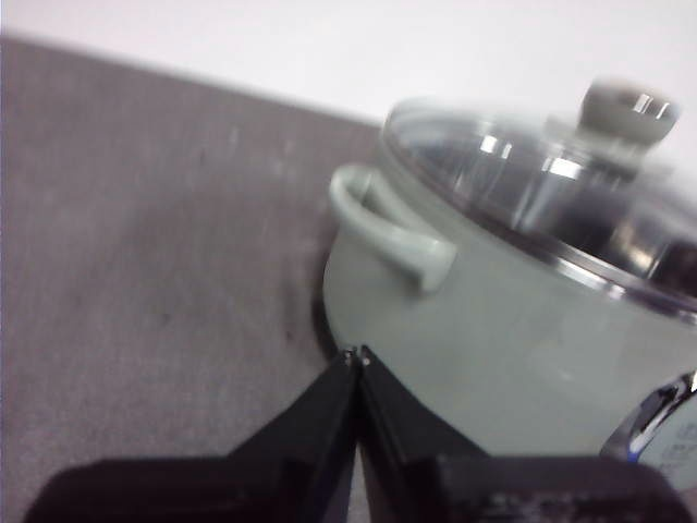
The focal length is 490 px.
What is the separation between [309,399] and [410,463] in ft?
0.11

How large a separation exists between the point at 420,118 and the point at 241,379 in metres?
0.20

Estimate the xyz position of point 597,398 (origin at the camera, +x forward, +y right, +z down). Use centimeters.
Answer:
(20.8, 10.0, 5.7)

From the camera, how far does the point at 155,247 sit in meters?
0.35

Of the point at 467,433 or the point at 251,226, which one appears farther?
the point at 251,226

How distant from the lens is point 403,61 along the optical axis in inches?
29.60

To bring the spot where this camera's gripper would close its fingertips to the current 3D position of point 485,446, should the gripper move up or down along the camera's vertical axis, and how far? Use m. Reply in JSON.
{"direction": "down", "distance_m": 0.060}

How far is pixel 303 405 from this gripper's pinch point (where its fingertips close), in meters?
0.04

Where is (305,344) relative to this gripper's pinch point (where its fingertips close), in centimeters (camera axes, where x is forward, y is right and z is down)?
(17.9, -3.2, 2.5)

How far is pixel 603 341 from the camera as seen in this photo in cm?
19.8

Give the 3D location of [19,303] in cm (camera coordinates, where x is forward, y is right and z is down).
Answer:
(27.4, -18.6, 2.3)

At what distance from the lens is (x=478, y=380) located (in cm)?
22.5

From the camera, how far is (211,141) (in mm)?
513

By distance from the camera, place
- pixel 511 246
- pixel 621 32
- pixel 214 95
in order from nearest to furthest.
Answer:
pixel 511 246 < pixel 214 95 < pixel 621 32

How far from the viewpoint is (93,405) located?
0.781 feet

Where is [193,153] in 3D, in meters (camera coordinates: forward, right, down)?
(0.477, -0.157, -0.105)

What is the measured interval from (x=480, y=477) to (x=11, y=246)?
343mm

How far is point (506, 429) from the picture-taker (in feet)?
0.74

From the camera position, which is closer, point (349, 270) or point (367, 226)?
point (367, 226)

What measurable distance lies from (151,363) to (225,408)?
0.158ft

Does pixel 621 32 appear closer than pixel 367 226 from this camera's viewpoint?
No

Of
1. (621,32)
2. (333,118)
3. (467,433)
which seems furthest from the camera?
(621,32)

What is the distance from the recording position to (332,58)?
0.73 m

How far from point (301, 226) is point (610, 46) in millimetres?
651

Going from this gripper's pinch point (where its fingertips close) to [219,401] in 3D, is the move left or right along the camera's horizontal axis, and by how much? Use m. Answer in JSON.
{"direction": "left", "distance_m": 0.072}

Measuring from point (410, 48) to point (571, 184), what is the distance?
47.5cm

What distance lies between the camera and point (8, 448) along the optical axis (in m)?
0.21
